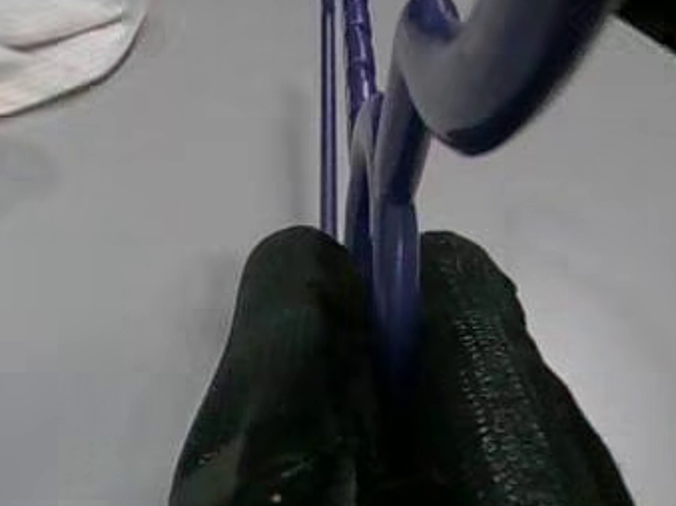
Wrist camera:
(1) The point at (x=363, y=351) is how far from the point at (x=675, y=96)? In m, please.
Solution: 0.390
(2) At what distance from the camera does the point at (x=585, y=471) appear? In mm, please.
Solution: 62
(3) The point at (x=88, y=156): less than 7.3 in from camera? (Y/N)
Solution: N
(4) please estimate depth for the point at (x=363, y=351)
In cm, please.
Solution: 7.1
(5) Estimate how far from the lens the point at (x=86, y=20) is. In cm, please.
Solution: 39.3
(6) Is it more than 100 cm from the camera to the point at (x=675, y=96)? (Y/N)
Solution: N
